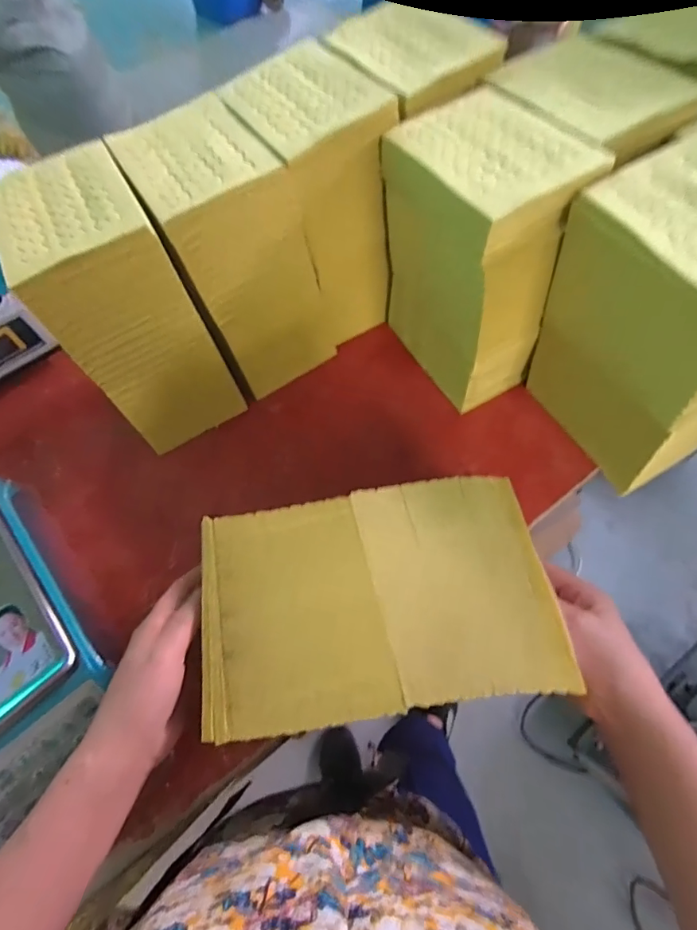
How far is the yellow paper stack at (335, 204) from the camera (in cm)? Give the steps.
Edge pixels: (261, 63), (383, 322)
Physical span: about 32.9 cm
Span in the image = sqrt((383 - 261)^2 + (322 - 63)^2) = 286 px
Focal length: about 460 px
Distance = focal length * physical span / span in the image = 460 * 32.9 / 286 = 52.9 cm
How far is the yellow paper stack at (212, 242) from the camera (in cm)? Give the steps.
Edge pixels: (170, 111), (317, 366)
Physical span: about 34.0 cm
Span in the image = sqrt((317 - 170)^2 + (366 - 111)^2) = 294 px
Distance = focal length * physical span / span in the image = 460 * 34.0 / 294 = 53.2 cm
